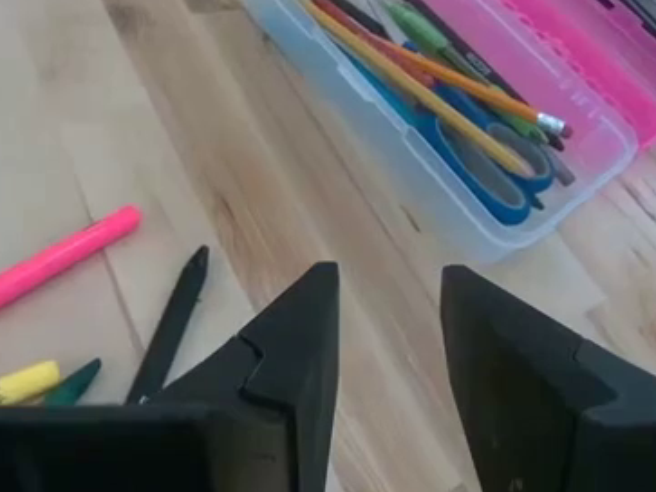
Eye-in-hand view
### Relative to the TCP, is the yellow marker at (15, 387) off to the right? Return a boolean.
false

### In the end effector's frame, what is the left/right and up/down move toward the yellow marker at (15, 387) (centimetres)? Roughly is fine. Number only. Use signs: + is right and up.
(-11, -7)

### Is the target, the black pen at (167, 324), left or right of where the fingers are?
left

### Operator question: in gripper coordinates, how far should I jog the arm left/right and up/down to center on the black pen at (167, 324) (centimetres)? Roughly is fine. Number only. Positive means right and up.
(-7, -6)

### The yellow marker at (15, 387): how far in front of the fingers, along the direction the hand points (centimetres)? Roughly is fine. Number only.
5

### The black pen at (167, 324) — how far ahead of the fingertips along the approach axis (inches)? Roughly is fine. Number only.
3

